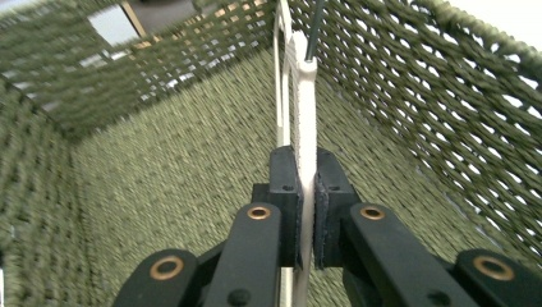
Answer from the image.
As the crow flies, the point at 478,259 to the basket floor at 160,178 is two hundred thirty millimetres.
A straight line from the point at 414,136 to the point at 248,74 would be one hundred seventy-three millimetres long.
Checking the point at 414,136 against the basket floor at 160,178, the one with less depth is the point at 414,136.
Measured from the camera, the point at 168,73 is two hundred eighty-two millimetres away.
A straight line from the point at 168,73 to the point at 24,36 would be one hundred ten millimetres long.
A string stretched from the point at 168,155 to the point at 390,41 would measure two hundred one millimetres.
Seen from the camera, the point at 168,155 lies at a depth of two hundred fifty-three millimetres.
